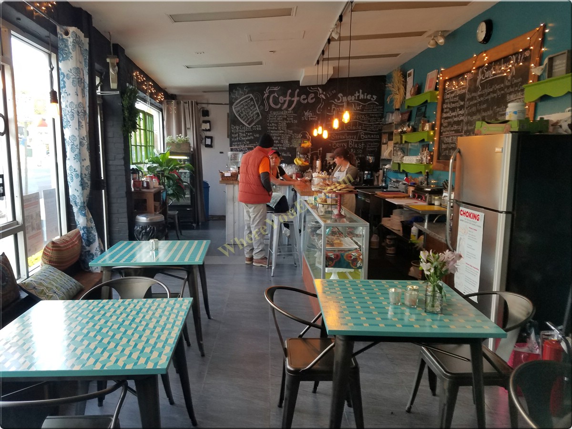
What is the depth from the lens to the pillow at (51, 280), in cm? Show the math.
Edges: (19, 284), (83, 287)
Physical size parallel to the image plane ~ 49.0 cm
Size in pixels = sqrt((83 - 19)**2 + (287 - 284)**2) = 64 px
Focal length ~ 430 px
Distance from the camera = focal length * physical size / size in pixels = 430 * 49.0 / 64 = 329.2 cm
